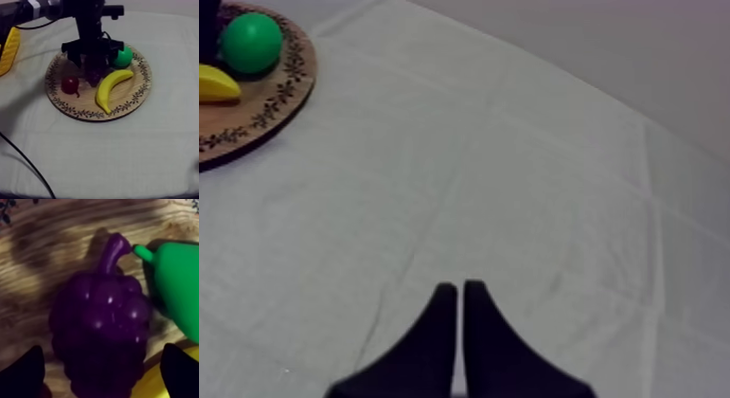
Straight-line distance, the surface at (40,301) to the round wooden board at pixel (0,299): 35 millimetres.
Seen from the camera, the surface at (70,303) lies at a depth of 113 millimetres.
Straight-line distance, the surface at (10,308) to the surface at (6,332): 23 millimetres.
